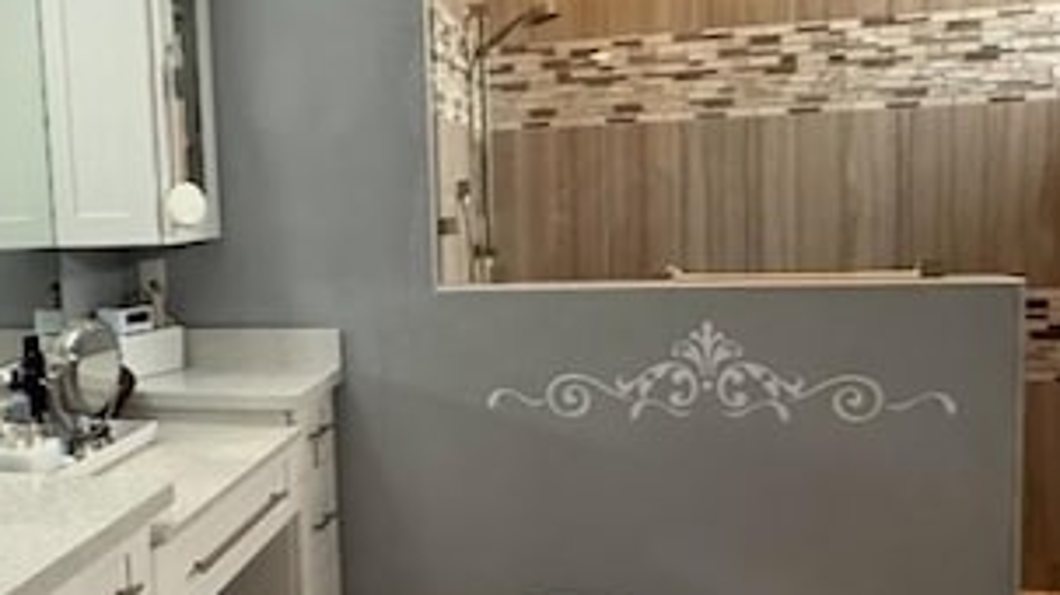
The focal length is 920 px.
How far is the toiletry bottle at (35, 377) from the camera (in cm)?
199.7
